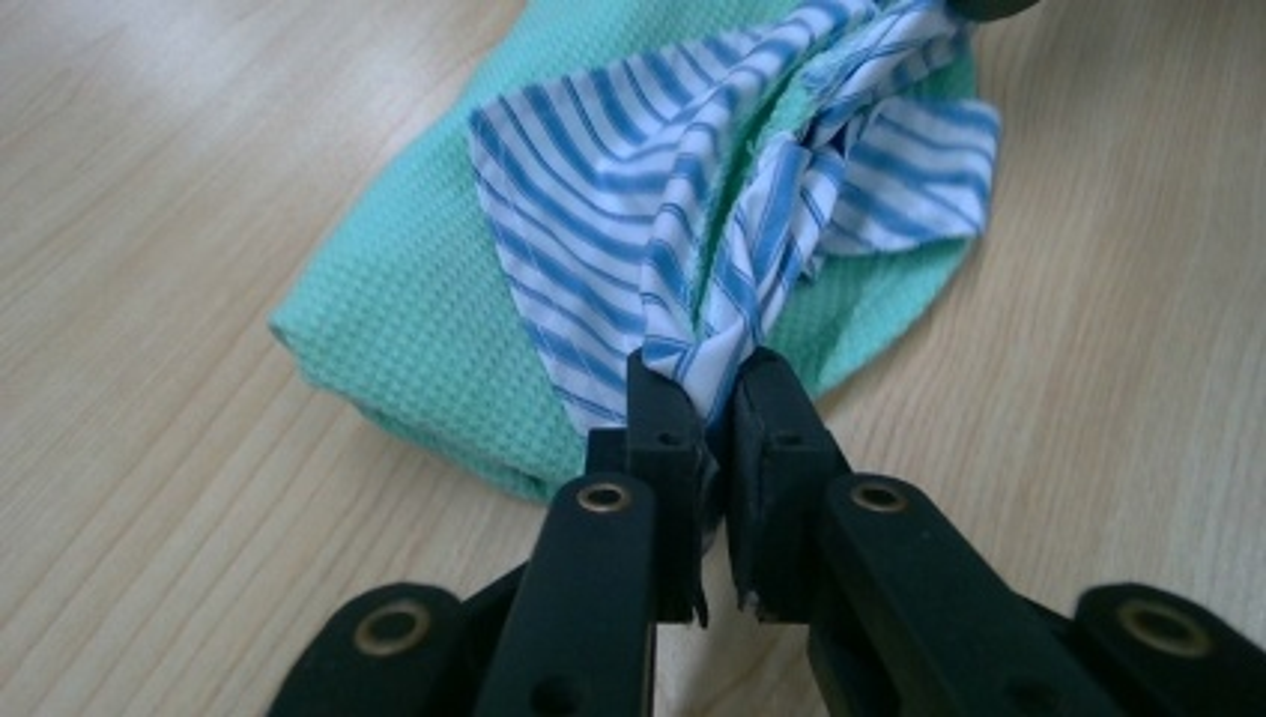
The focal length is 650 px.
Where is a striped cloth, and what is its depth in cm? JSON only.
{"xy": [715, 162], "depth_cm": 11.4}
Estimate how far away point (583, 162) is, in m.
0.14
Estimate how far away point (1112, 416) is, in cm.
11.6
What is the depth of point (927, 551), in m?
0.06
